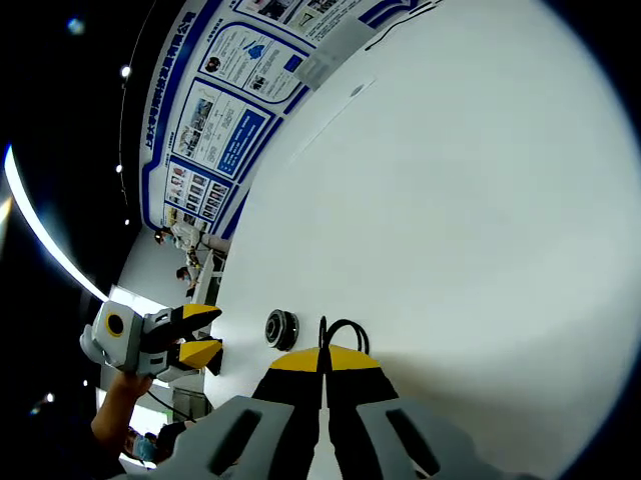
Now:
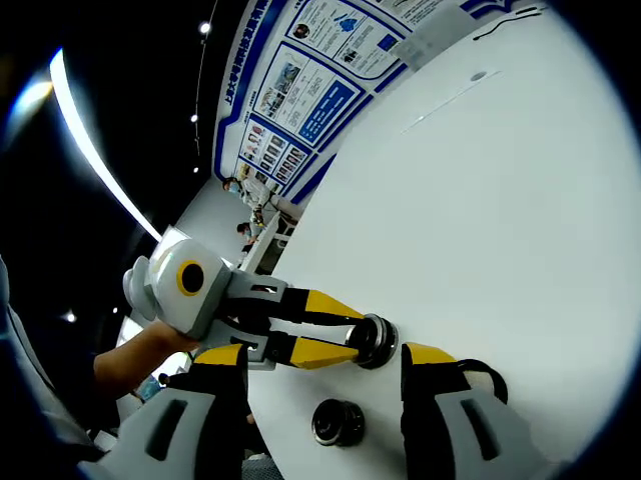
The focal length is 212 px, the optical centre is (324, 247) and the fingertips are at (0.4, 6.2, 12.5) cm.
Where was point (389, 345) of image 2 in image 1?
[291, 329]
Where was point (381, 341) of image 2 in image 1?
[283, 327]
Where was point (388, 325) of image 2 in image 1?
[287, 315]
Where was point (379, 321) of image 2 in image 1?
[280, 313]
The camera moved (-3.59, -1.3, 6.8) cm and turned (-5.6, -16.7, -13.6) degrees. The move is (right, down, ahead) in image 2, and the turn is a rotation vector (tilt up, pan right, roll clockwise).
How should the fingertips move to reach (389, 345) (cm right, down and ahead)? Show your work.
Match in image 1: (291, 329)
Lens distortion: too large to triangulate
Depth ≈ 13.3 cm
Right of the camera ≈ 4.5 cm
Down from the camera ≈ 6.9 cm
From the fingertips = (right, down, depth) - fingertips = (4.5, 6.9, 13.3) - (0.4, 6.2, 12.5) = (4.1, 0.7, 0.8) cm
If I closed now, would that point be between the fingertips? maybe
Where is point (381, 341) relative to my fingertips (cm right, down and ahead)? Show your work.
Match in image 1: (283, 327)
Lens distortion: too large to triangulate
Depth ≈ 13.3 cm
Right of the camera ≈ 3.9 cm
Down from the camera ≈ 6.5 cm
From the fingertips = (right, down, depth) - fingertips = (3.9, 6.5, 13.3) - (0.4, 6.2, 12.5) = (3.5, 0.3, 0.8) cm
If I closed now, would that point be between the fingertips? maybe
